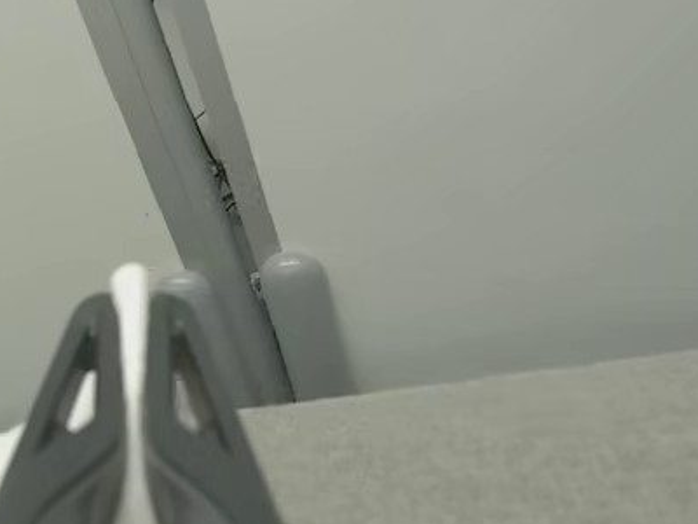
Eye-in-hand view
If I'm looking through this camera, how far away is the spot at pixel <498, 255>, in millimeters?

521 mm.

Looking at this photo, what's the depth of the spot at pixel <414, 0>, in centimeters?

43.8 cm.

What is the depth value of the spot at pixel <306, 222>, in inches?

20.0 in.

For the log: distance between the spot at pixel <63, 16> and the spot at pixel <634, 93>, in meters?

0.290 m.

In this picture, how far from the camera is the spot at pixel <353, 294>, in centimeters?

53.7 cm.

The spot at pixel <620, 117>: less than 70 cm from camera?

Yep.

